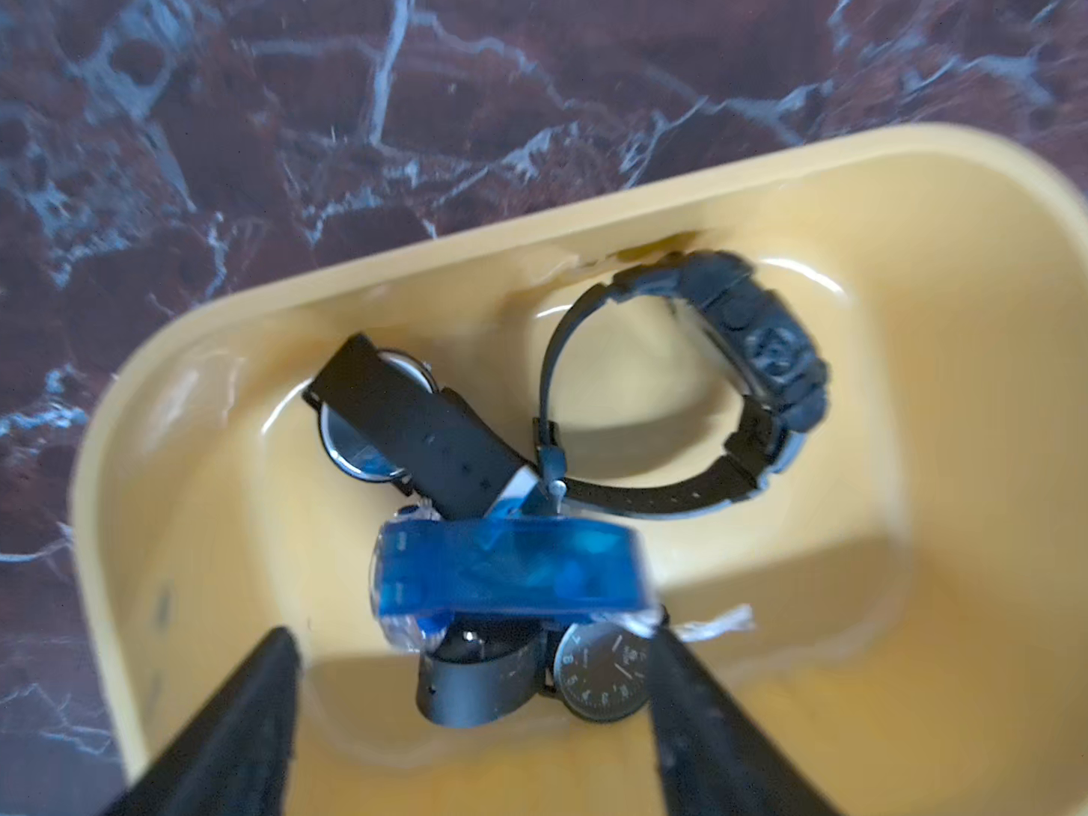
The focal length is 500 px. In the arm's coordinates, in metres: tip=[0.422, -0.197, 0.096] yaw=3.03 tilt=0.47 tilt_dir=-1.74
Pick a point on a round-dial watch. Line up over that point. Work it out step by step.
Round-dial watch: at (601, 657)
Where the gripper would land: (473, 587)
Offset right in the picture ≈ 0.043 m
Offset up in the picture ≈ -0.037 m
Picture right, in the arm's axes = (cos(yaw), sin(yaw)) = (cos(3.03), sin(3.03)) = (-0.994, 0.111)
Picture up, in the arm's axes = (-sin(yaw), cos(yaw)) = (-0.111, -0.994)
Move = offset right × picture right + offset up × picture up = 0.043 × (-0.994, 0.111) + (-0.037) × (-0.111, -0.994) = (-0.039, 0.042) m
Goal = tip + move = (0.422, -0.197) + (-0.039, 0.042) = (0.383, -0.155) m
Length of the move = √((-0.039)² + 0.042²) = 0.057 m
Already lined up (within 0.02 m)? 0.057 ≥ 0.02, so no
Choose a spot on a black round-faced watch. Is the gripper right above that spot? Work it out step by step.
Black round-faced watch: at (751, 327)
Where the gripper would land: (473, 587)
Offset right in the picture ≈ 0.071 m
Offset up in the picture ≈ 0.061 m
Picture right, in the arm's axes = (cos(yaw), sin(yaw)) = (cos(3.03), sin(3.03)) = (-0.994, 0.111)
Picture up, in the arm's axes = (-sin(yaw), cos(yaw)) = (-0.111, -0.994)
Move = offset right × picture right + offset up × picture up = 0.071 × (-0.994, 0.111) + 0.061 × (-0.111, -0.994) = (-0.077, -0.053) m
Goal = tip + move = (0.422, -0.197) + (-0.077, -0.053) = (0.345, -0.250) m
Length of the move = √((-0.077)² + (-0.053)²) = 0.093 m
Lined up (within 0.02 m)? 0.093 ≥ 0.02, so no
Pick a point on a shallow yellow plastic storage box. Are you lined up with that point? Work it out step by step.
Shallow yellow plastic storage box: at (951, 564)
Where the gripper would land: (473, 587)
Offset right in the picture ≈ 0.155 m
Offset up in the picture ≈ -0.008 m (measured in the arm's xy plane; from this camera angle, the point appears above the landing spot)
Picture right, in the arm's axes = (cos(yaw), sin(yaw)) = (cos(3.03), sin(3.03)) = (-0.994, 0.111)
Picture up, in the arm's axes = (-sin(yaw), cos(yaw)) = (-0.111, -0.994)
Move = offset right × picture right + offset up × picture up = 0.155 × (-0.994, 0.111) + (-0.008) × (-0.111, -0.994) = (-0.153, 0.025) m
Goal = tip + move = (0.422, -0.197) + (-0.153, 0.025) = (0.269, -0.172) m
Length of the move = √((-0.153)² + 0.025²) = 0.155 m
Lined up (within 0.02 m)? 0.155 ≥ 0.02, so no
